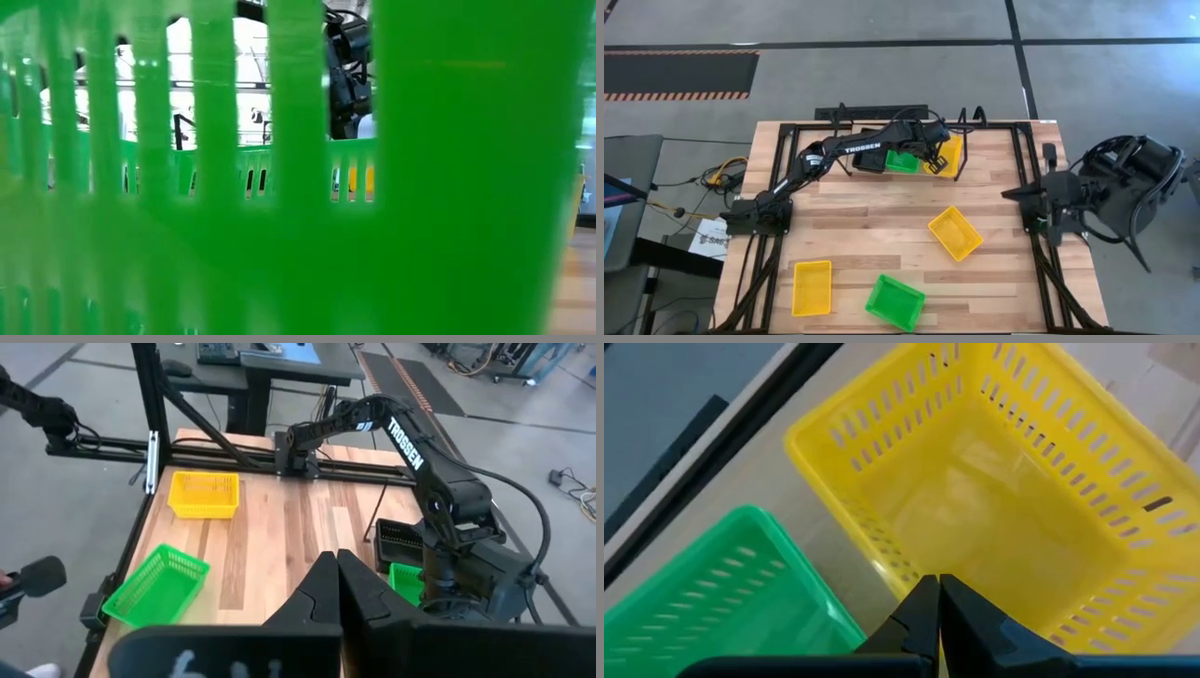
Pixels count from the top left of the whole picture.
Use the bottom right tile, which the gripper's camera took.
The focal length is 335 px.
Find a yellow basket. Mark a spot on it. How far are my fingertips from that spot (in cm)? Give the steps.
Where the fingertips would meet: pixel (937, 590), depth ≈ 11.0 cm
Yellow basket: pixel (1006, 508), depth ≈ 18.7 cm
Ahead = object depth − fingertip depth = 18.7 − 11.0 = 7.7 cm
Right of the fingertips ≈ 4.6 cm
Down from the fingertips ≈ -3.2 cm
Total distance = √(ahead² + right² + down²) = √(7.7² + 4.6² + (-3.2)²) = 9.5 cm
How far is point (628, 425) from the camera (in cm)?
114.3
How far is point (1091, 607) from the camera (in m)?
0.166
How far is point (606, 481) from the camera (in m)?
1.114
